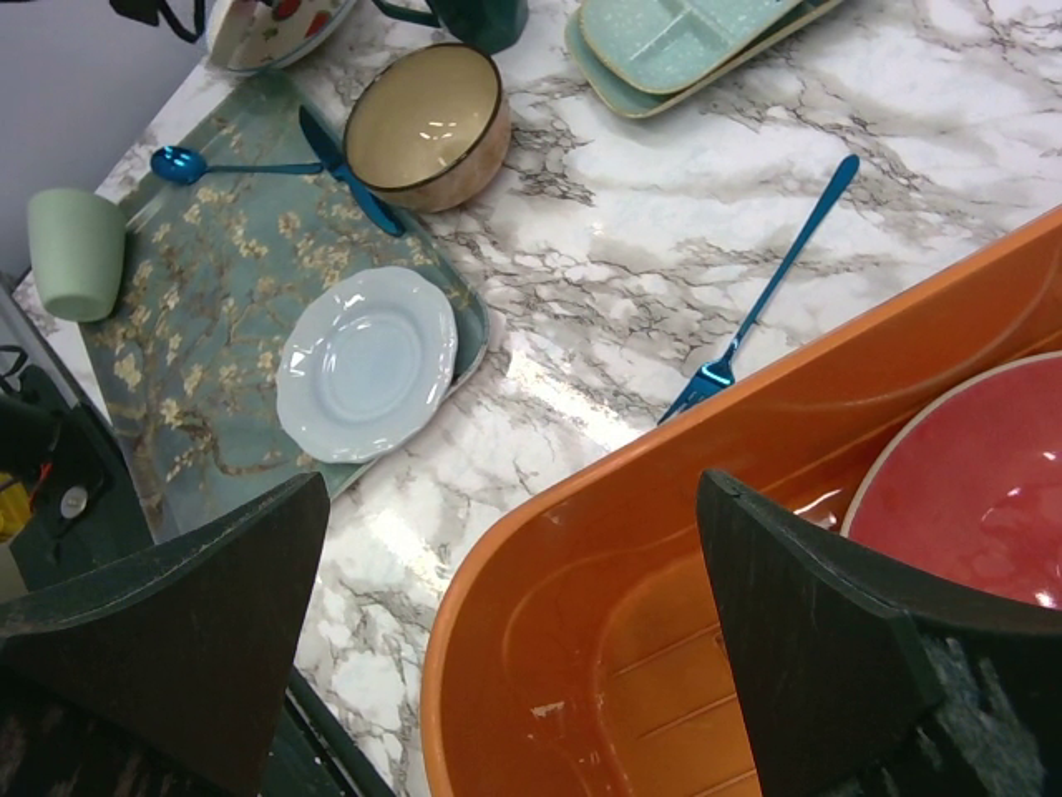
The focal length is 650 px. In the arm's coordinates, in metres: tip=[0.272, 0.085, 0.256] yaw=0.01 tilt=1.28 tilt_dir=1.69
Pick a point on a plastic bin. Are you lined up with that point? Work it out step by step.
Plastic bin: at (576, 673)
Spot straight below the gripper: (671, 589)
Gap right in the image ≈ -0.043 m
Gap up in the image ≈ -0.040 m
Image right, in the arm's axes = (cos(yaw), sin(yaw)) = (cos(0.01), sin(0.01)) = (1.000, 0.010)
Image up, in the arm's axes = (-sin(yaw), cos(yaw)) = (-0.010, 1.000)
Move = gap right × image right + gap up × image up = -0.043 × (1.000, 0.010) + (-0.040) × (-0.010, 1.000) = (-0.043, -0.040) m
New position = tip + move = (0.272, 0.085) + (-0.043, -0.040) = (0.229, 0.045) m
Distance to move = √((-0.043)² + (-0.040)²) = 0.059 m
Lined up (within 0.02 m)? 0.059 ≥ 0.02, so no
